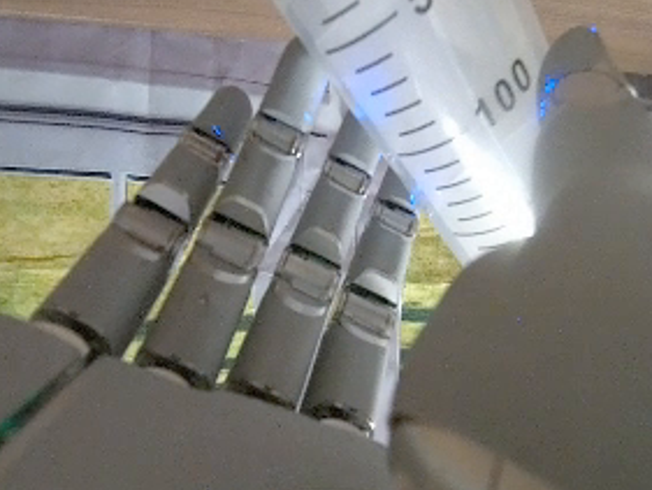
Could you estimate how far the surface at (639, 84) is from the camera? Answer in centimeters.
60.6

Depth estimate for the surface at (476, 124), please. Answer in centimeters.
11.4

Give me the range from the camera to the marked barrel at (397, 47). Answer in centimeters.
10.4

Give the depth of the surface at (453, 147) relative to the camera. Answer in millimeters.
117

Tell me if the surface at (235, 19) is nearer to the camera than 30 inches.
yes

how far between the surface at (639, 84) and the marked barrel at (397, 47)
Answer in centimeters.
62.6

